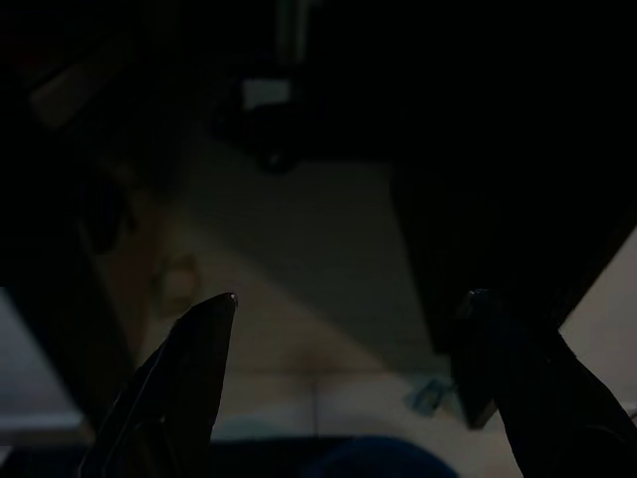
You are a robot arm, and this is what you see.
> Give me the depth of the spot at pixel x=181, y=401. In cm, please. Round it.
About 7 cm
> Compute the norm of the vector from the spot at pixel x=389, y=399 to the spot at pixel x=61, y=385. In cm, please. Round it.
About 62 cm
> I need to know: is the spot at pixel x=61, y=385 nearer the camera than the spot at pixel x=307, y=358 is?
Yes
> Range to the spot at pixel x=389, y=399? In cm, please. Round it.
About 87 cm
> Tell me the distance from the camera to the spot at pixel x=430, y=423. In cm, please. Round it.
About 84 cm
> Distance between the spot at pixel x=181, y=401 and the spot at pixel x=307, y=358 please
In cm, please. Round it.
About 90 cm
